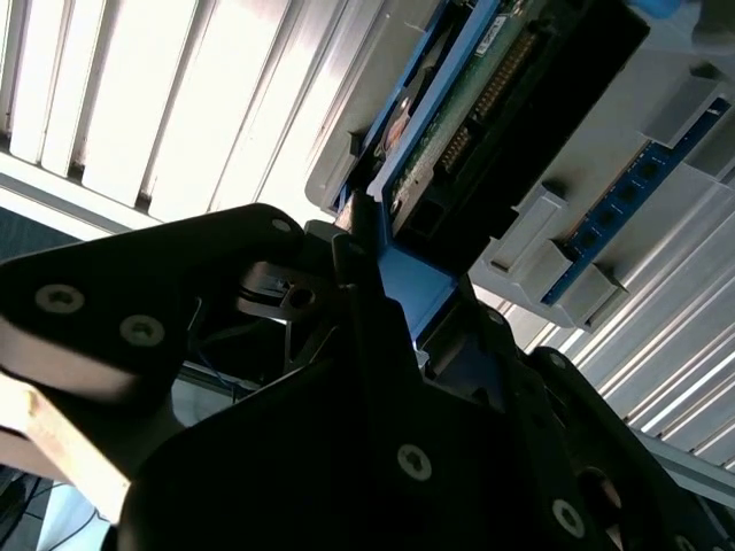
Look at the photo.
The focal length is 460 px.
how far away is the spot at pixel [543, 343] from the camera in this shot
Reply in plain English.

The spot at pixel [543, 343] lies at roughly 32.4 centimeters from the camera.

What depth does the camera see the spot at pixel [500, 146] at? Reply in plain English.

The z-distance from the camera to the spot at pixel [500, 146] is 10.3 centimeters.

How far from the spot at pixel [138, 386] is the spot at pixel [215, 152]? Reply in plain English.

Measured point to point, the spot at pixel [215, 152] and the spot at pixel [138, 386] are 21.4 centimeters apart.

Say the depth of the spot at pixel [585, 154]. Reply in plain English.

The distance between the lens and the spot at pixel [585, 154] is 24.9 centimeters.

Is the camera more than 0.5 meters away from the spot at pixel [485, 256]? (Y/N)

N.

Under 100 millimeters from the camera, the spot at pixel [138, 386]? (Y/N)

Y.

